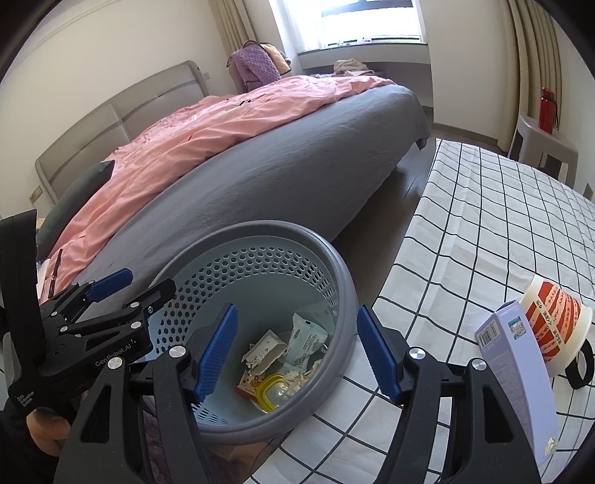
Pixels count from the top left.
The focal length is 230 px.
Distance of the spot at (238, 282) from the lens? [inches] 13.9 inches.
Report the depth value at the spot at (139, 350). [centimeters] 10.0 centimeters.
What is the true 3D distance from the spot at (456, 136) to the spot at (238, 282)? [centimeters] 186.8 centimeters.
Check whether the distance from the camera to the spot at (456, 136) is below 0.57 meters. No.
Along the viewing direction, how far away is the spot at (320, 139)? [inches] 18.6 inches.
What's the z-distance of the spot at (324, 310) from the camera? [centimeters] 32.3 centimeters.
